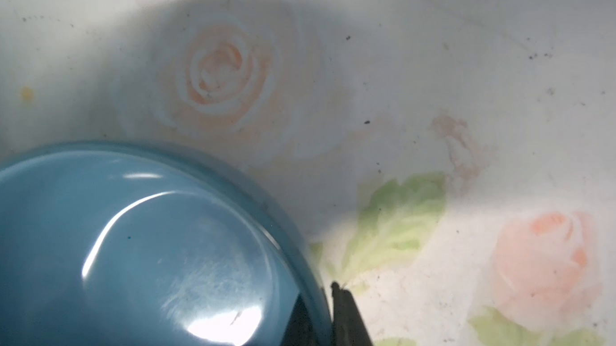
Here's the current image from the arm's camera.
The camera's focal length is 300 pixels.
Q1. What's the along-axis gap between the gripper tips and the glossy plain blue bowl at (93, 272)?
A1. 1.7 centimeters.

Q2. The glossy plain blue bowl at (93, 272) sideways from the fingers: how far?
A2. 8.5 centimeters to the left.

